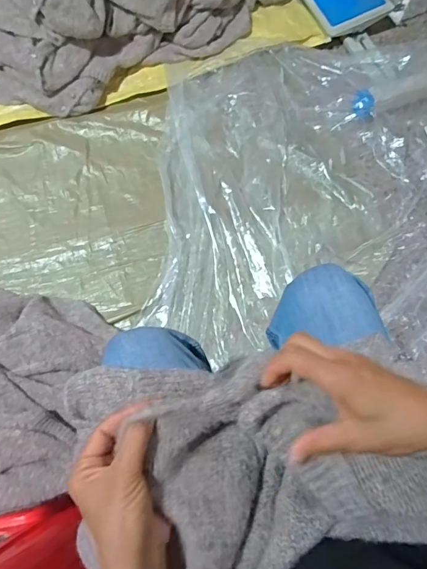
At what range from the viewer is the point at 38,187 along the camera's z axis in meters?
0.982

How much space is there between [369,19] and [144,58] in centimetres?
62.3

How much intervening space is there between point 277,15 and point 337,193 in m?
0.576

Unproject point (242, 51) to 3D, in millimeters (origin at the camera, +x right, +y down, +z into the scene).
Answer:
(80, -640, 1061)

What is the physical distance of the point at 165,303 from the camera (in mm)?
896

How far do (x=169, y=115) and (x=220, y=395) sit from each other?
87.3 cm

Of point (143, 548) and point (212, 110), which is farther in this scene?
point (212, 110)

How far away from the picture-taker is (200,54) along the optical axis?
1.066m

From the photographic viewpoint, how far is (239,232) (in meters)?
0.931

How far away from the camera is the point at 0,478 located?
0.680 metres

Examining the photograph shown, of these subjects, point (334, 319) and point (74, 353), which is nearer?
point (334, 319)

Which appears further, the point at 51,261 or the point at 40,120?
the point at 40,120

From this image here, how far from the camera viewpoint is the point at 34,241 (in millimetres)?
962

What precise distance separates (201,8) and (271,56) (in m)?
0.224

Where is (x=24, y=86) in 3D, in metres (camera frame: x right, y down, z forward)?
(-0.492, -0.516, 1.013)

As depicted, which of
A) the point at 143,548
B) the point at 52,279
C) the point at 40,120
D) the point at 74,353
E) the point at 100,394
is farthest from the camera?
the point at 40,120

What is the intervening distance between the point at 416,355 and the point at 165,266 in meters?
0.574

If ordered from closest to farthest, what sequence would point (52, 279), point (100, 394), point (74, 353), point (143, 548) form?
point (143, 548) → point (100, 394) → point (74, 353) → point (52, 279)

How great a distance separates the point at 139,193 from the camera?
997 millimetres

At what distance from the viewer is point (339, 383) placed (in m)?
0.323

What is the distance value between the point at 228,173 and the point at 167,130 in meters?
0.213

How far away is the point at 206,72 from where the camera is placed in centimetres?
104.6

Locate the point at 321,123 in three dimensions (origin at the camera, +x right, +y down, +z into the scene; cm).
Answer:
(27.7, -41.3, 100.1)
